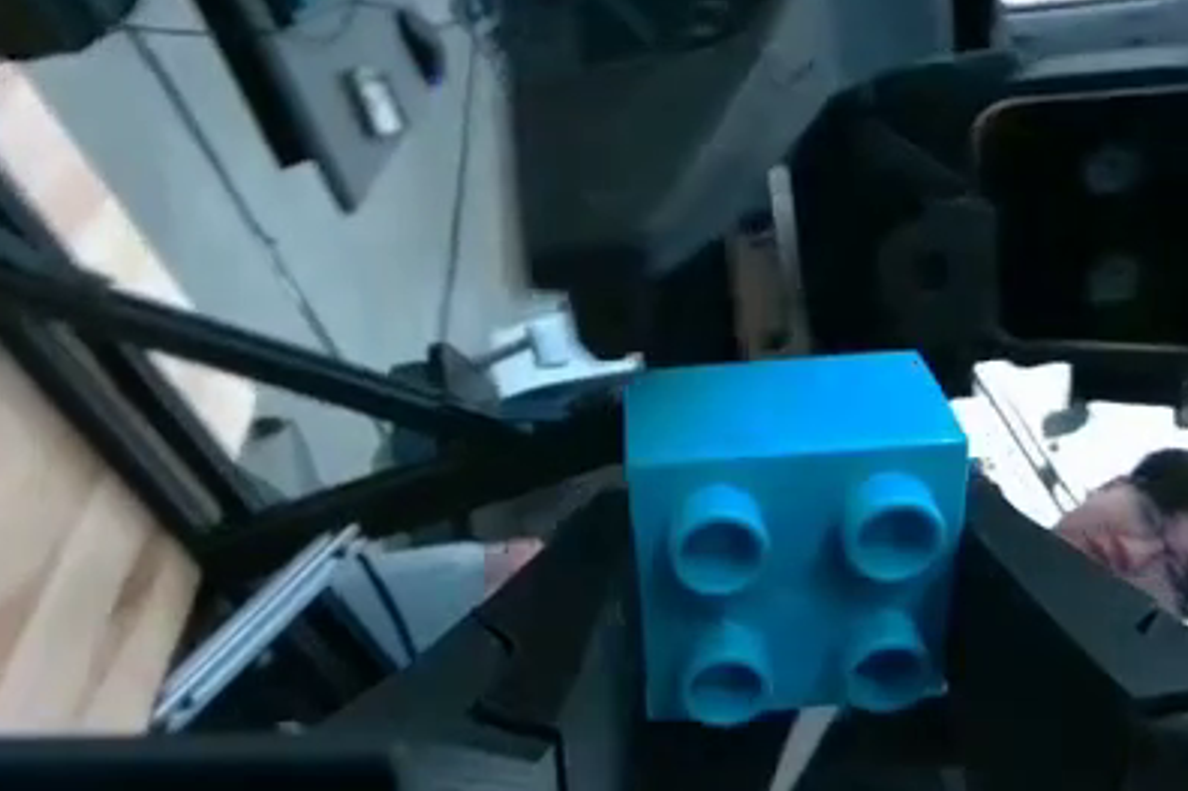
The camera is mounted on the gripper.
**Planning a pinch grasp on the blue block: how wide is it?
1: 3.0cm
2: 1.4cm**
1: 3.0cm

